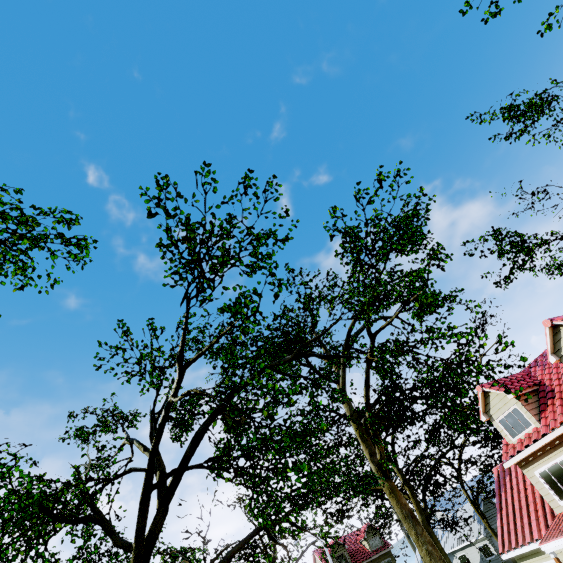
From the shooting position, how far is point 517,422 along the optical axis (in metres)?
14.8

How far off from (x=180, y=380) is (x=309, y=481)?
4031 millimetres

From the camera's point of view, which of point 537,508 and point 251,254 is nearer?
point 251,254

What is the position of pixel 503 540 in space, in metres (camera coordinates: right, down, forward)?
(11.99, 13.92, 16.64)

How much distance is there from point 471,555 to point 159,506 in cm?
5138

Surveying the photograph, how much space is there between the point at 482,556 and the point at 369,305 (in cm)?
4894

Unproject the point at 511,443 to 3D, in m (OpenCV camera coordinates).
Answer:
(11.24, 7.87, 15.05)

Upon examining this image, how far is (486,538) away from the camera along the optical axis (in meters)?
37.7

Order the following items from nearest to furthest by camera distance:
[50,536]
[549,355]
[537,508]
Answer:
[50,536]
[549,355]
[537,508]

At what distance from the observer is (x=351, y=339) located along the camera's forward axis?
31162 mm

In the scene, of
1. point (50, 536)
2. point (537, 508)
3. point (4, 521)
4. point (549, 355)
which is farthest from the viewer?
point (537, 508)

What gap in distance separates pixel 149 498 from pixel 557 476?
1654cm

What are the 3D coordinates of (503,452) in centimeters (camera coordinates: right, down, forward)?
(1097, 841, 1524)

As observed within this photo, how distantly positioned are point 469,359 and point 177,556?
49.9 ft

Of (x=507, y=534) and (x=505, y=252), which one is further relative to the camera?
(x=505, y=252)

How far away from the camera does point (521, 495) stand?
1671 cm

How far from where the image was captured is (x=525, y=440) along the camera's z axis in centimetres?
1413

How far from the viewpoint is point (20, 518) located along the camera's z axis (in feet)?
22.7

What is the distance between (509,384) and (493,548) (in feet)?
120

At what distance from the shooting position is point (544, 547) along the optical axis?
39.9 ft

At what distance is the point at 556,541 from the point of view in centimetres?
1175

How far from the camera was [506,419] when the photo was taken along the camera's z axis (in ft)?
50.1

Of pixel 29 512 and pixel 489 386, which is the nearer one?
pixel 29 512
